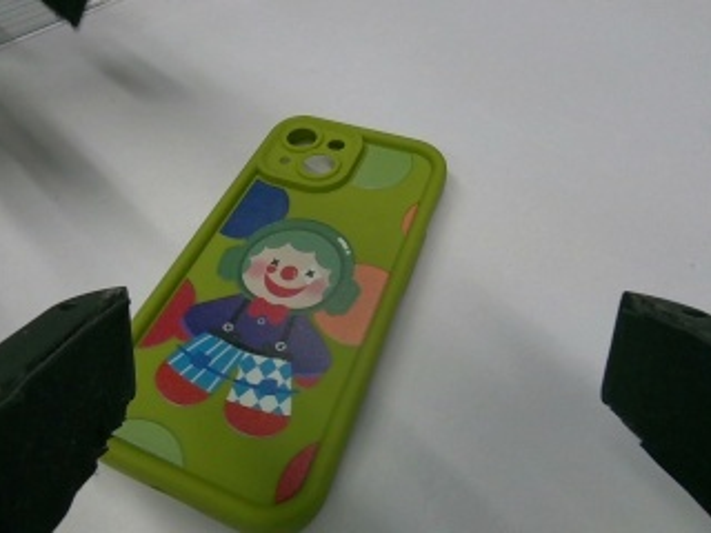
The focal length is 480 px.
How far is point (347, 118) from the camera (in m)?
0.228
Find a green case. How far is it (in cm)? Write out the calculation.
Position in the image: (263, 318)
Edges: (168, 273), (375, 353)
Apparent size = √((375 - 168)² + (353 - 273)²) = 222 px
Real size ≈ 7.4 cm
Distance = focal length · real size / apparent size = 480 · 7.4 / 222 = 16.0 cm
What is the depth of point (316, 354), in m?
0.144
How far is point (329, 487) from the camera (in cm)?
12.4
